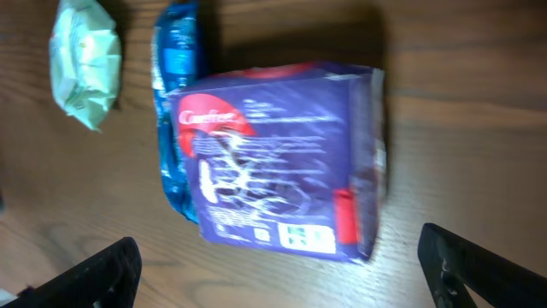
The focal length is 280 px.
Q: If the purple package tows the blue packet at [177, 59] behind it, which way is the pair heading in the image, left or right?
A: Right
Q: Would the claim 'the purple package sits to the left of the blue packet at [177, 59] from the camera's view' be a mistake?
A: Yes
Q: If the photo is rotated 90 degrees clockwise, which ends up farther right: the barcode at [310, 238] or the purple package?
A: The purple package
